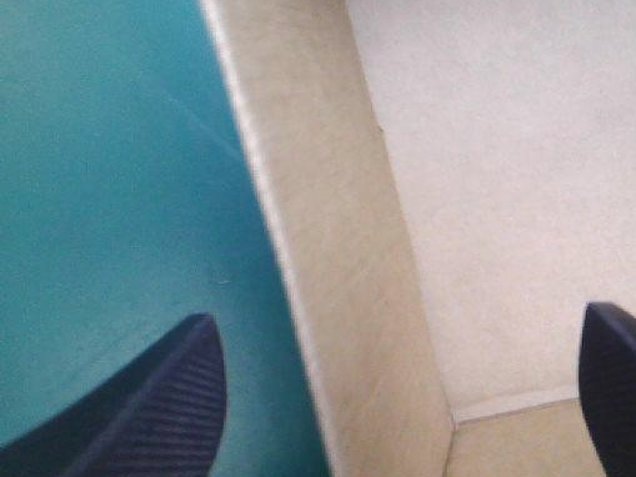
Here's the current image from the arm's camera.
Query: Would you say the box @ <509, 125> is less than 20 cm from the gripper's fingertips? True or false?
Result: true
